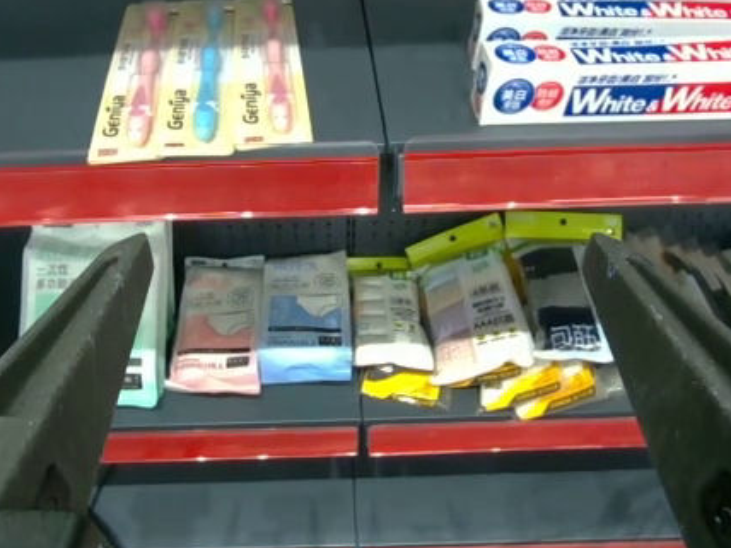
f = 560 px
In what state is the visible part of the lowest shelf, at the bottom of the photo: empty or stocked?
Empty

Which one is deeper in the image, the spot at [231, 12] or the spot at [550, 29]? Reply in plain English.
I'd go with the spot at [231, 12].

what is distance of the toothbrush packs at pixel [195, 77] to the camera
Reply in plain English.
Looks like 0.415 m.

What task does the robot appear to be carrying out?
The robot appears to be reaching towards store shelves to pick or arrange packaged goods.

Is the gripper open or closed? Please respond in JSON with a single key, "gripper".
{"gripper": "open"}

Looking at this photo, what's the depth of the spot at [422, 55]? Reply in plain English.
The camera is 0.451 m from the spot at [422, 55].

